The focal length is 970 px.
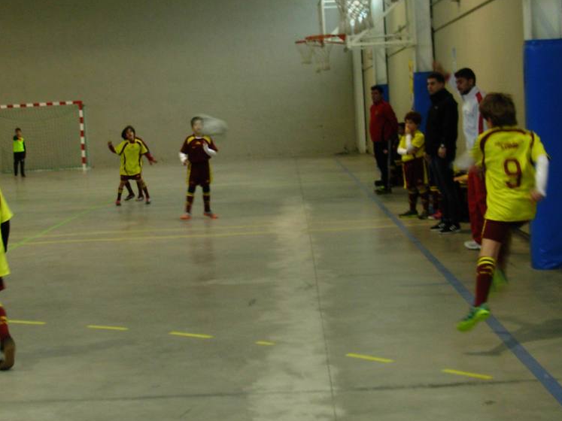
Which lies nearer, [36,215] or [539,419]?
[539,419]

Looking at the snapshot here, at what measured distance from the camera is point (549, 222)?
9798mm

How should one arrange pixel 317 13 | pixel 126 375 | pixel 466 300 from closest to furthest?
pixel 126 375, pixel 466 300, pixel 317 13

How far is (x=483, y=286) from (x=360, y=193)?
39.8 ft

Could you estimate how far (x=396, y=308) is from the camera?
8309 mm

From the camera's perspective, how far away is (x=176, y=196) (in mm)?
20436

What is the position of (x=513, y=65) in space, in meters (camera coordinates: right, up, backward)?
(2.96, 1.86, -12.51)

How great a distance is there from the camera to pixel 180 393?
598cm

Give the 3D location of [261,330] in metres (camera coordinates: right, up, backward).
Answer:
(-0.16, -0.95, -7.69)

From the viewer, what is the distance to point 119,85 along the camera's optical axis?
114 feet

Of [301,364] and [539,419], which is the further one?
[301,364]

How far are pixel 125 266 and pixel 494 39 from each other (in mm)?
5947

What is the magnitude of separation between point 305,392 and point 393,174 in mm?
13331

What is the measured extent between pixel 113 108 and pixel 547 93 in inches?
1053

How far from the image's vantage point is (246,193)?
68.0 ft

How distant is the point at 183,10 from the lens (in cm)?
3463

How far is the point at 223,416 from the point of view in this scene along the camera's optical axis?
216 inches

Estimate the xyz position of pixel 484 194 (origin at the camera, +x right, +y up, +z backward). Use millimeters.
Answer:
(2188, 177, -10590)

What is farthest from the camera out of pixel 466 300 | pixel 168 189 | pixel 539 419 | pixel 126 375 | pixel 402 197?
pixel 168 189

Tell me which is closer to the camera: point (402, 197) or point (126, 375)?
point (126, 375)

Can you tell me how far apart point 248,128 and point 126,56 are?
5.17m

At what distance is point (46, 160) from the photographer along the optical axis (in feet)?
115

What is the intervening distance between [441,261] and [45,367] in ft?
16.9
